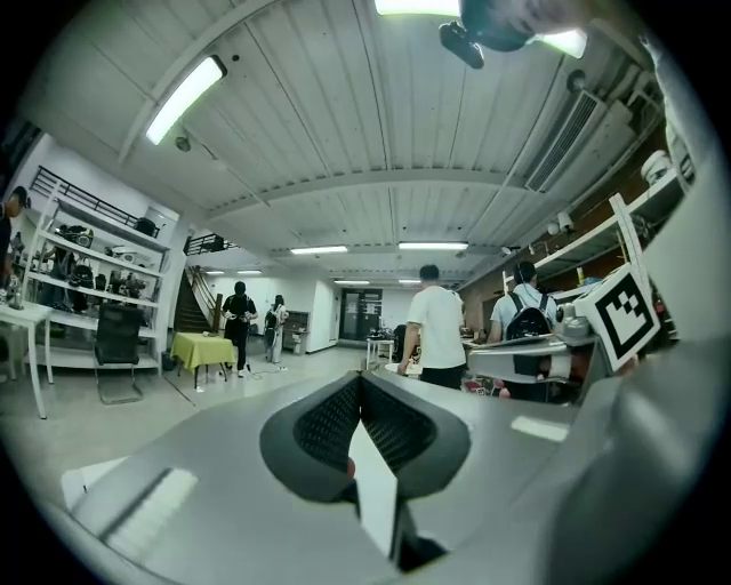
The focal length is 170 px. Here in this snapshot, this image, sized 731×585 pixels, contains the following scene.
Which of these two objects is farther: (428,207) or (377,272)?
(377,272)

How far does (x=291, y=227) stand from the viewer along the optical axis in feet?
11.027

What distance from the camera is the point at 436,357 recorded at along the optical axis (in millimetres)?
1149

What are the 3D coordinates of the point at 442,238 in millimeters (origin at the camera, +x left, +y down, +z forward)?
(-1692, -1073, 3330)

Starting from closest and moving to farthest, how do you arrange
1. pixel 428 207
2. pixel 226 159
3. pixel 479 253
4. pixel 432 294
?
pixel 432 294, pixel 226 159, pixel 428 207, pixel 479 253

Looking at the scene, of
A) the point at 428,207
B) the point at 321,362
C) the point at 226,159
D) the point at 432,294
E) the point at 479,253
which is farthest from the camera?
the point at 321,362

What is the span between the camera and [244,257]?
489.6cm

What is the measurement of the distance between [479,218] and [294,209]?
3.197 metres

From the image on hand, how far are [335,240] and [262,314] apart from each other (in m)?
3.790

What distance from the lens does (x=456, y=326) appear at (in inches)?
47.34

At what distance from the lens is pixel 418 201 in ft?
7.739

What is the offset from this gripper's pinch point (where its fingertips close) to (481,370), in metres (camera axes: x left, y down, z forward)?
(-0.113, 0.029, 0.034)

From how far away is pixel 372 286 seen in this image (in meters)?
5.338

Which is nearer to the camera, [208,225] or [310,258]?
[208,225]

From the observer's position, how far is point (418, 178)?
5.708ft

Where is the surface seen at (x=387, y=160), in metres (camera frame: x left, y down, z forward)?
(-0.302, -1.485, 1.703)

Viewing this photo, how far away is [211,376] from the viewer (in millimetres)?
2026

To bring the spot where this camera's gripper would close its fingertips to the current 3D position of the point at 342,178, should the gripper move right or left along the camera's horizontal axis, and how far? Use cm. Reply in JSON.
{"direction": "left", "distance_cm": 25.4}

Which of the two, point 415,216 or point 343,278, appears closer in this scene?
point 415,216

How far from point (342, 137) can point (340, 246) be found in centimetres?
188.3

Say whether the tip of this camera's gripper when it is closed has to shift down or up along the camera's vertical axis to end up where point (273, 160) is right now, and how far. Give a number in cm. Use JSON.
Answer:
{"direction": "up", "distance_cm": 165.2}

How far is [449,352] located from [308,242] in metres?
3.839

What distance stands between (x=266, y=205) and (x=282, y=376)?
9.722 feet

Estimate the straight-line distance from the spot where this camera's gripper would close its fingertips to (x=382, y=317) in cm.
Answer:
513.8

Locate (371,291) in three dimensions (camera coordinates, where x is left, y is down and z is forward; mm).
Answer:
(-318, 75, 5322)

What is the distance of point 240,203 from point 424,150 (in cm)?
283.2

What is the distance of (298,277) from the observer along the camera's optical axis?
541.7 cm
